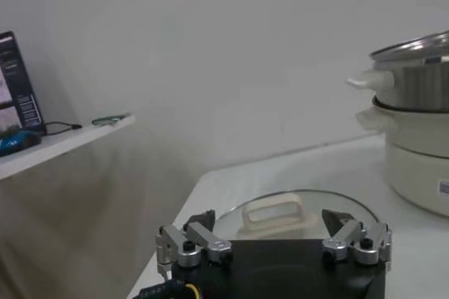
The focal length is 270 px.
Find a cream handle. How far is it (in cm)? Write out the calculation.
Location: (377, 80)
Endpoints: (346, 80), (394, 80)
Size in the image = 394 - 346 = 48 px
Actual size ≈ 6.8 cm
Depth = focal length × actual size / size in the image = 270 × 6.8 / 48 = 38.2 cm
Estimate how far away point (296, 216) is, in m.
0.375
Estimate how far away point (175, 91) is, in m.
0.700
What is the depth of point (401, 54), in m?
0.317
